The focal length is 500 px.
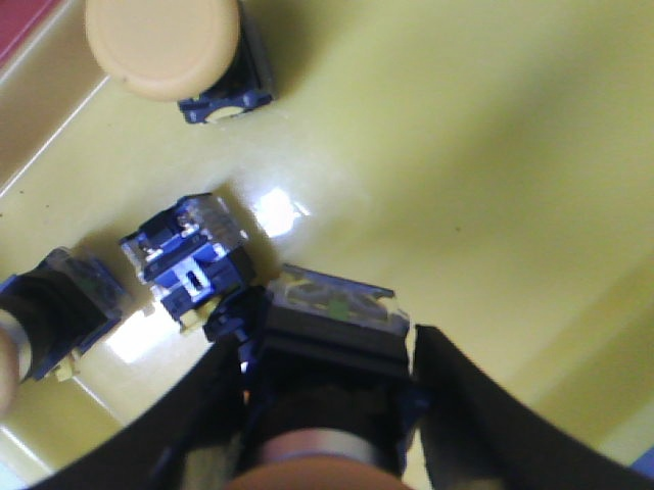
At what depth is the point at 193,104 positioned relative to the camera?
164 millimetres

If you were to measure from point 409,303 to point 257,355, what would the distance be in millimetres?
120

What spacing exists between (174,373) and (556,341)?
16.1cm

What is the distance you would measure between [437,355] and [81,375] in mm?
179

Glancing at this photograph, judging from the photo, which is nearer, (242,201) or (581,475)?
(581,475)

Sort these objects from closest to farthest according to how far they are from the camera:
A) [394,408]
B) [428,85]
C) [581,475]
1. [581,475]
2. [394,408]
3. [428,85]

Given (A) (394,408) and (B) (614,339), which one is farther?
(B) (614,339)

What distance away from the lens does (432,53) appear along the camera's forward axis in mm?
197

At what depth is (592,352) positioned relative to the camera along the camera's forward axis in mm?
207

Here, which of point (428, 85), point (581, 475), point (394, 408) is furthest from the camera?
point (428, 85)

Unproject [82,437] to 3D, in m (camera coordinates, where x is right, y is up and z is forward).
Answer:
(-0.100, -0.084, 0.209)

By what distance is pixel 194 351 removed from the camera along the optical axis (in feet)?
0.709

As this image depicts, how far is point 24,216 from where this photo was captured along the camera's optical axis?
0.213 metres

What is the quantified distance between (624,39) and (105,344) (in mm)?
242

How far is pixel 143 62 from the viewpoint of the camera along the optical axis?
12.8 centimetres

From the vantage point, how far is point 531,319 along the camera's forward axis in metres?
0.207

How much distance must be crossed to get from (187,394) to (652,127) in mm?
198

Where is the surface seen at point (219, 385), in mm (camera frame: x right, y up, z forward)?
(-18, -27, 89)

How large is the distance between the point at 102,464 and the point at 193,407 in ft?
0.055

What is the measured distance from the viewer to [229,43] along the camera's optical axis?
0.129 m

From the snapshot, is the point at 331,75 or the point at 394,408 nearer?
the point at 394,408

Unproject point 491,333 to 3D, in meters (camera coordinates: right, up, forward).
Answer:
(0.069, -0.041, 0.209)

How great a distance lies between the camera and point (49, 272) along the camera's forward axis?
0.187 metres
